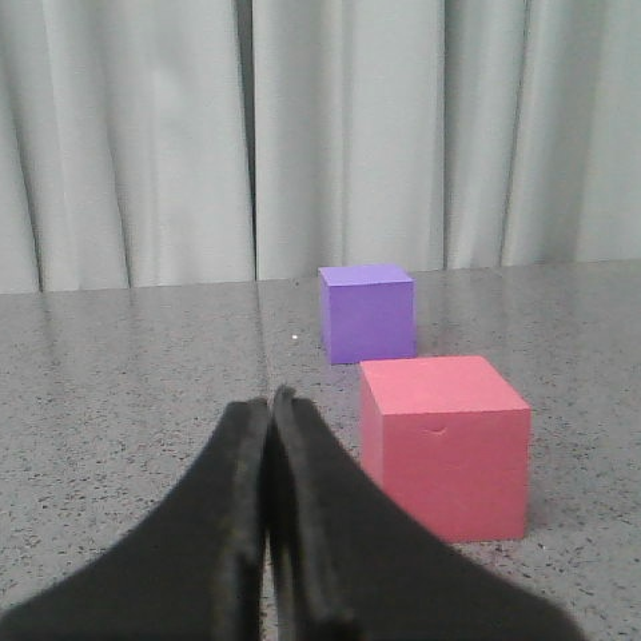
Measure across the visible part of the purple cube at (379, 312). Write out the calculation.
Physical span ≈ 6.4 cm
Opposite edges: (322, 315), (413, 311)
Span in the image = √((413 - 322)² + (315 - 311)²) = 91 px
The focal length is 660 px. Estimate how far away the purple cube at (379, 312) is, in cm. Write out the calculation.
Distance from the camera = focal length · physical span / span in the image = 660 · 6.4 / 91 = 46.4 cm
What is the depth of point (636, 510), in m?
0.296
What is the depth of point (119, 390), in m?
0.453
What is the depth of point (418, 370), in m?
0.304
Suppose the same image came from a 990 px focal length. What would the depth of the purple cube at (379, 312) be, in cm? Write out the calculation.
Distance from the camera = focal length · physical span / span in the image = 990 · 6.4 / 91 = 69.6 cm
